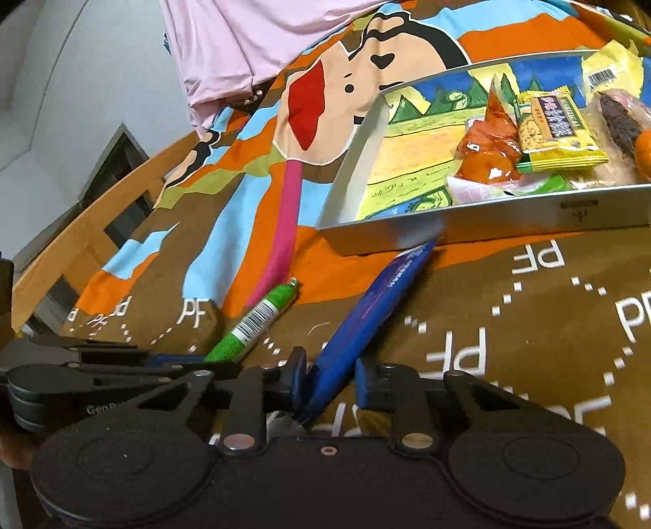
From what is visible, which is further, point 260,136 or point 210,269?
point 260,136

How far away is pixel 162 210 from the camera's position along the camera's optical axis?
0.418 meters

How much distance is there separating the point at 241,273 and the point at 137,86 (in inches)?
51.08

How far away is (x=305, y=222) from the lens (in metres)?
0.254

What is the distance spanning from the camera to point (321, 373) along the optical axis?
12.9 centimetres

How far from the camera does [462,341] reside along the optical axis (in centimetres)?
13.1

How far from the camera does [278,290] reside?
224 millimetres

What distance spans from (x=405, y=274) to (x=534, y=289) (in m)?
0.073

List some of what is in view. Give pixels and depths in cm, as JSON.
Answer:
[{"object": "blue packet", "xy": [366, 322], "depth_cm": 14.8}, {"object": "tin tray", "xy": [509, 222], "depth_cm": 15.3}]

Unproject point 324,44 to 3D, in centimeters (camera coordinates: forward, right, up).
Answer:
(46.9, -0.8, 46.8)

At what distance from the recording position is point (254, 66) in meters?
0.629

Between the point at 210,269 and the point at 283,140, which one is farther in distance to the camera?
the point at 283,140

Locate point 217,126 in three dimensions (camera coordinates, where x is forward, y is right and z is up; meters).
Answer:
(0.647, -0.274, 0.381)

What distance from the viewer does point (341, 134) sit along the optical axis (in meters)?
0.339

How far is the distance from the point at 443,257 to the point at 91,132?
183.5 cm

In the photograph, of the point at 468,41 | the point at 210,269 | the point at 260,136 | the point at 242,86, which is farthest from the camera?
the point at 242,86

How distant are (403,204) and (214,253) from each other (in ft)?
0.582

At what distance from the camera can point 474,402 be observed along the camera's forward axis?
0.222ft
